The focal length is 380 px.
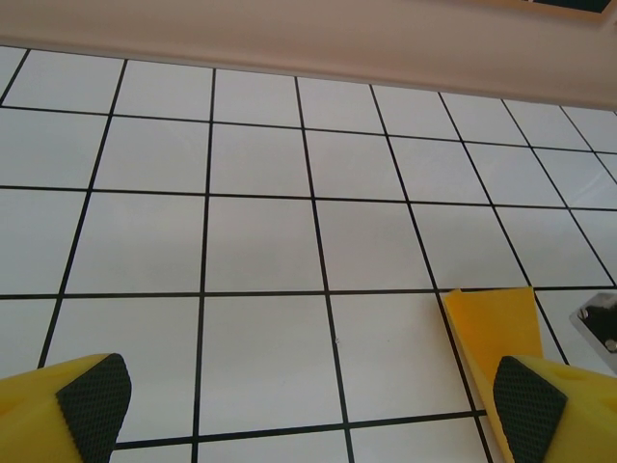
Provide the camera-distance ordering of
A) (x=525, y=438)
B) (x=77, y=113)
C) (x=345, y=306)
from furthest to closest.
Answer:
(x=77, y=113), (x=345, y=306), (x=525, y=438)

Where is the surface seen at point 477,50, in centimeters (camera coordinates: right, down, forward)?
(23.4, -25.1, 51.8)

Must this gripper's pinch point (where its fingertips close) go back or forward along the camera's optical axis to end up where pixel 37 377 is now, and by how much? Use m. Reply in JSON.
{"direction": "back", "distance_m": 0.017}

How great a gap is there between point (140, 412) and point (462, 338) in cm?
24.5

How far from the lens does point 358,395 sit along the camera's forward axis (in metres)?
0.27

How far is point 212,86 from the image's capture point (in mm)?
439

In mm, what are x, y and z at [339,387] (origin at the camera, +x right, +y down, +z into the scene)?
(24, 110, 273)

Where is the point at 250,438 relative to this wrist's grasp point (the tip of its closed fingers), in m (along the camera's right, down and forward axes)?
(-0.038, 0.098, 0.151)

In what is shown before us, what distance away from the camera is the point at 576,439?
6.6cm

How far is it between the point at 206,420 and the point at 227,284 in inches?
3.90

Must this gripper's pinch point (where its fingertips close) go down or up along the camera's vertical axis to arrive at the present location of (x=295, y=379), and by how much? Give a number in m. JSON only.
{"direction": "down", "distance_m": 0.069}

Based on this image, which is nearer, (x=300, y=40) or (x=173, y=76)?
(x=173, y=76)

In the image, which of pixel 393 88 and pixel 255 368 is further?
pixel 393 88

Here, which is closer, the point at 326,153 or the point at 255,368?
the point at 255,368

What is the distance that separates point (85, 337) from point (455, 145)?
1.400 feet

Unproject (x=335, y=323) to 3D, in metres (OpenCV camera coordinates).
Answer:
(0.023, 0.071, 0.301)

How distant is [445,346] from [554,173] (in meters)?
0.30

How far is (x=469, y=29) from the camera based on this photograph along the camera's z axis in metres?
0.49

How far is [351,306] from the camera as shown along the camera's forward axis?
1.023 feet

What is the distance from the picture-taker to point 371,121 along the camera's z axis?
455mm

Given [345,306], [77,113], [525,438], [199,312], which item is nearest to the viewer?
[525,438]

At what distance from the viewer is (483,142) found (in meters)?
0.47

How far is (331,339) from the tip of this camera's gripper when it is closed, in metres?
0.20

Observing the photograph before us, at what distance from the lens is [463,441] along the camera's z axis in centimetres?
26.7

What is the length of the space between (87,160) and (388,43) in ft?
1.27

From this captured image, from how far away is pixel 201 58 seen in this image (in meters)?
0.48

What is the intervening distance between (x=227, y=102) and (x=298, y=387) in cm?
31.2
